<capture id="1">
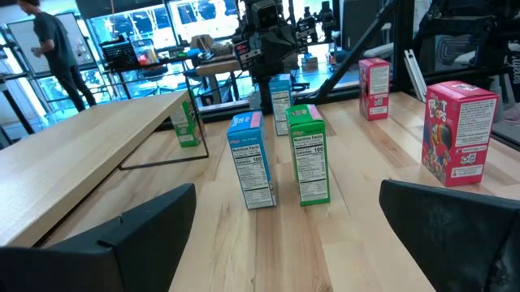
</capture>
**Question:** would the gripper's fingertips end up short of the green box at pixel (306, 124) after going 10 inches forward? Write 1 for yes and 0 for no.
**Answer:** 0

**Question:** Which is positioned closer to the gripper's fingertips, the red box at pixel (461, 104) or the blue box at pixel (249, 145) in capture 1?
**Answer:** the blue box

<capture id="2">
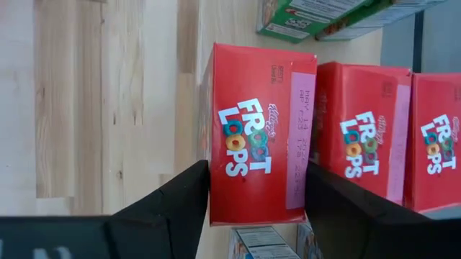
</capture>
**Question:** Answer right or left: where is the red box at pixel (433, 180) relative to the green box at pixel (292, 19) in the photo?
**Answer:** right

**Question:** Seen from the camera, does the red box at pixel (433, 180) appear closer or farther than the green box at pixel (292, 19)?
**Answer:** closer

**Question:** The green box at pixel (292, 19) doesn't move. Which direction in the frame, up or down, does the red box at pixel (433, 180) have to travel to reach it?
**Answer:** up

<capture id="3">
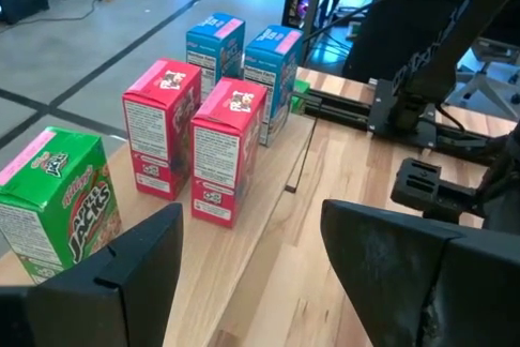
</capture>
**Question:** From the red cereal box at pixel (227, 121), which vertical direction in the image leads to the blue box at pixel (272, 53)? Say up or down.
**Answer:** up

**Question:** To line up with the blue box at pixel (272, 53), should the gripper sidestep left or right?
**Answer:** right

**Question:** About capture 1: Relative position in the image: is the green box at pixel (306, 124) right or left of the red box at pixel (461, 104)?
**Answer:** left

